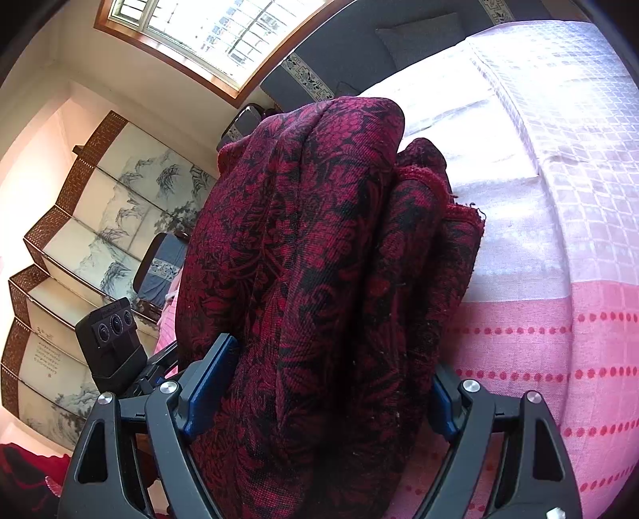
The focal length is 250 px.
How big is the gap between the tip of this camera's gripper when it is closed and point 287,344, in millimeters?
62

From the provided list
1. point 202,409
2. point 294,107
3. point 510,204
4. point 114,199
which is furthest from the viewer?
point 114,199

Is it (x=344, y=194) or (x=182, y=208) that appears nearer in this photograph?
(x=344, y=194)

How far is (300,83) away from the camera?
1.001 m

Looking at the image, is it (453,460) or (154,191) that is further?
(154,191)

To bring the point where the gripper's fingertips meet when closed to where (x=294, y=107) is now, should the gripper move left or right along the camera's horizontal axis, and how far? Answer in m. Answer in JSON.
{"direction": "left", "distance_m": 0.127}

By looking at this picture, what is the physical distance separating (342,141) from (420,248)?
44mm

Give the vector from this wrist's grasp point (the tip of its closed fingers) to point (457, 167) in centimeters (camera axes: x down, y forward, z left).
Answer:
(-10.9, 1.1, -9.6)

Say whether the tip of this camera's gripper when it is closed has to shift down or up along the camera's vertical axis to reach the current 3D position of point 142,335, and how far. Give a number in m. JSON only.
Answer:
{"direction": "down", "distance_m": 0.467}

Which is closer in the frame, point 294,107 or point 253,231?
point 253,231

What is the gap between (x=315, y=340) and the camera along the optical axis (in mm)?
67

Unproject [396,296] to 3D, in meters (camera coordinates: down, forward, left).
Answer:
(0.007, 0.070, -0.023)

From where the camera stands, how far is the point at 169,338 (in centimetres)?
53.5

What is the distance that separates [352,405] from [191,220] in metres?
2.163

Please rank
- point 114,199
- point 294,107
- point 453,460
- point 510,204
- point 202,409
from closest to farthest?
1. point 453,460
2. point 202,409
3. point 510,204
4. point 294,107
5. point 114,199

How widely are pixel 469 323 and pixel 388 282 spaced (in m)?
0.059

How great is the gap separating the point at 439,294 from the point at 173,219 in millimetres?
2170

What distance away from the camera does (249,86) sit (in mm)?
1207

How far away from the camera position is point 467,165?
0.134 meters

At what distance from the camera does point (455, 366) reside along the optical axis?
0.299 feet

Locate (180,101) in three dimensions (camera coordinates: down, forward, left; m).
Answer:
(-1.287, 1.318, 1.040)

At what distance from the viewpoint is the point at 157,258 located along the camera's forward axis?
1453mm

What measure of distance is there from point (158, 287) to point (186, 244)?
0.362 metres

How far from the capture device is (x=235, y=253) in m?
0.111

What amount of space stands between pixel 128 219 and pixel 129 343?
6.569 feet

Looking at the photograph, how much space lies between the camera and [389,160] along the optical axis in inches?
2.87

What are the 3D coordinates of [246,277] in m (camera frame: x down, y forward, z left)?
(0.003, 0.112, 0.033)
